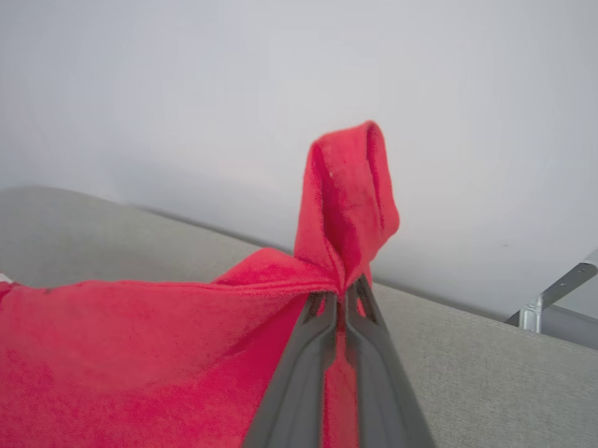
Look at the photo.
How far into the scene is the spot at (532,421), counting from the camera? Answer: roughly 255 mm
Depth reading at the spot at (453,398)? Answer: roughly 271 mm
Between the spot at (528,346) and the spot at (475,424), which is further from where the shot was taken? Answer: the spot at (528,346)
